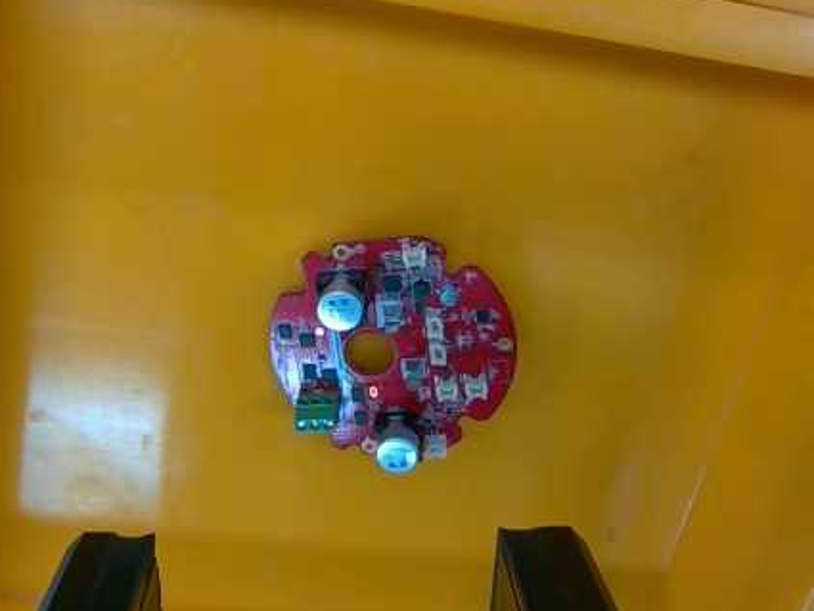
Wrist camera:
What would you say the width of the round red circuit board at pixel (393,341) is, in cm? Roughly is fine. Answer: Roughly 9 cm.
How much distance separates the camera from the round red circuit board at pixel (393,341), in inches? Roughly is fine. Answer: Roughly 11 in.
